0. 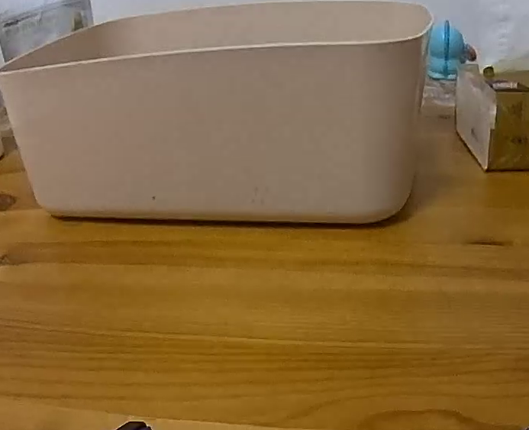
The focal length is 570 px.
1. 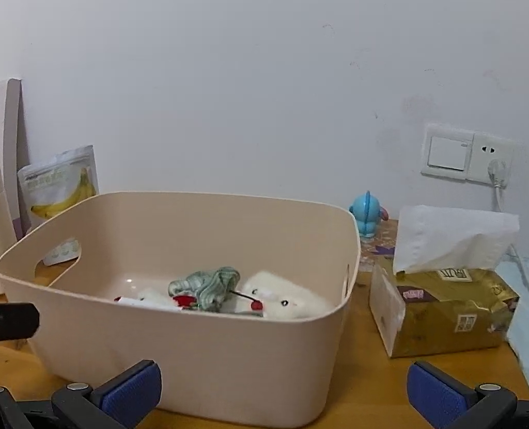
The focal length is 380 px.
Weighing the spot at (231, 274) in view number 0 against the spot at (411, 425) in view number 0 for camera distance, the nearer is the spot at (411, 425) in view number 0.
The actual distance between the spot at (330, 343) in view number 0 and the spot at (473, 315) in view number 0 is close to 3 inches.
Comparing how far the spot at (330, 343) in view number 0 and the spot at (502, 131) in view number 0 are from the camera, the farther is the spot at (502, 131) in view number 0.
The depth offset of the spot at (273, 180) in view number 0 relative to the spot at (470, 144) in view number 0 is -4 inches.
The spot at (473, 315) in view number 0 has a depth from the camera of 11 inches.
